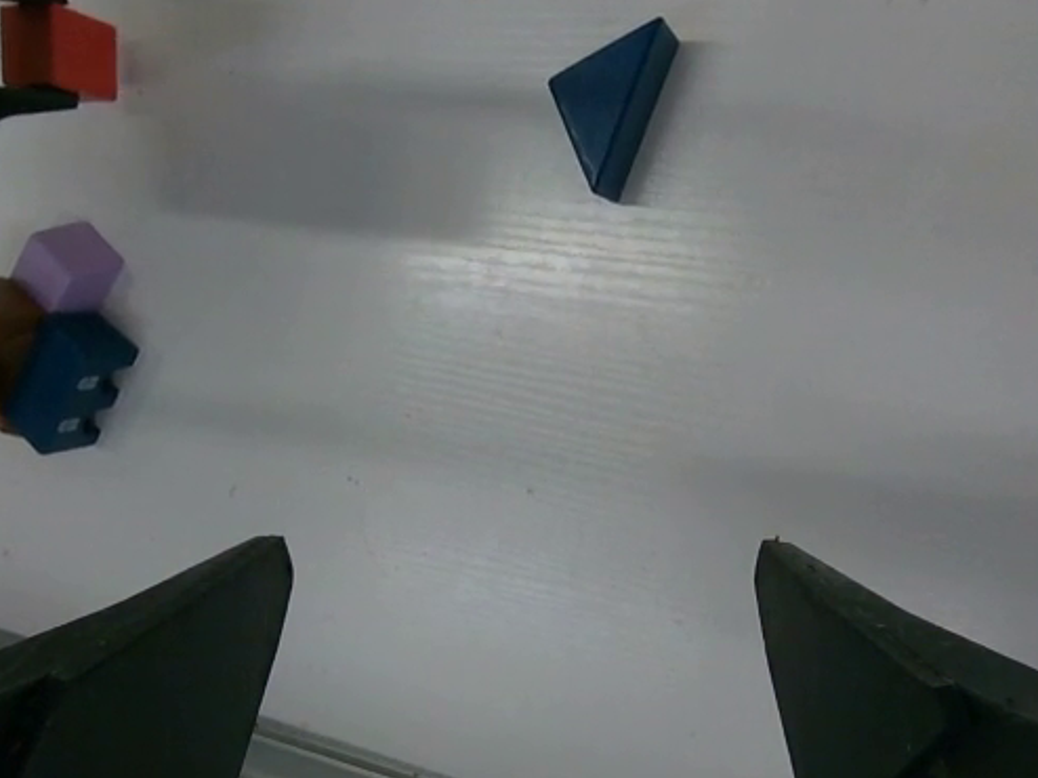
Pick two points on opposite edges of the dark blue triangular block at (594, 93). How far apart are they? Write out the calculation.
Physical size ≈ 3.6 cm
Edge pixels: (552, 77), (651, 115)
Apparent size = sqrt((651 - 552)^2 + (115 - 77)^2) = 106 px
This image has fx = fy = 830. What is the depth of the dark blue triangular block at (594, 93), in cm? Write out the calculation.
Depth = focal length * physical size / apparent size = 830 * 3.6 / 106 = 28.2 cm
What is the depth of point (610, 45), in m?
0.26
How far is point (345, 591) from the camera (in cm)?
36.6
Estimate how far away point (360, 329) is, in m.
0.34
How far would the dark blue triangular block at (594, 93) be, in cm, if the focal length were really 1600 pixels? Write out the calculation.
Depth = focal length * physical size / apparent size = 1600 * 3.6 / 106 = 54.3 cm
